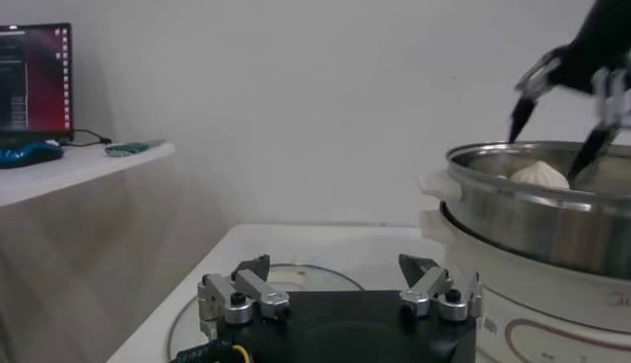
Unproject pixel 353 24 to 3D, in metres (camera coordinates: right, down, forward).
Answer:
(0.069, -0.319, 0.643)

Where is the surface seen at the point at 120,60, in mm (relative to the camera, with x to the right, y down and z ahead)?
(-450, -281, 729)

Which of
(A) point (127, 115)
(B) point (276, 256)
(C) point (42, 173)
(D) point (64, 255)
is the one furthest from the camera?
(D) point (64, 255)

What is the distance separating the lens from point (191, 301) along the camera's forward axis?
0.501 meters

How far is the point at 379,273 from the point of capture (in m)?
0.563

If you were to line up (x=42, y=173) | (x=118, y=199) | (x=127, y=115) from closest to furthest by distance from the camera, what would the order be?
(x=42, y=173), (x=127, y=115), (x=118, y=199)

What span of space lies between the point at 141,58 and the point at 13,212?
58.8 cm

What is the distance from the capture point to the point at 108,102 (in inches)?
29.92

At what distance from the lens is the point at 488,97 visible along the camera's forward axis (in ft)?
2.131

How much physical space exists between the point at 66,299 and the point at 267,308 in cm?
109.6

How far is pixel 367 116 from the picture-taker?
69.2 cm

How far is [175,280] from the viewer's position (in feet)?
2.884

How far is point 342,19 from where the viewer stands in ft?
2.108

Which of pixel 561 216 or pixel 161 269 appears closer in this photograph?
pixel 561 216

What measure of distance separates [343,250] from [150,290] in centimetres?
60.0

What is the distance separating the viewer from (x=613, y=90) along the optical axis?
30.7 centimetres

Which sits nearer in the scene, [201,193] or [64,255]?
[201,193]

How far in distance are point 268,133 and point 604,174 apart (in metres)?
0.599

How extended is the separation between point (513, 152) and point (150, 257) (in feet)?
2.873

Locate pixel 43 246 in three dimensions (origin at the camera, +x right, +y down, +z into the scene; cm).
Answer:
(-77.0, 17.2, 89.8)

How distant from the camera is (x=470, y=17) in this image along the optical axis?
2.001 feet

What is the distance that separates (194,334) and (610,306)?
17.97 inches

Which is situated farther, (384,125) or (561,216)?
(384,125)
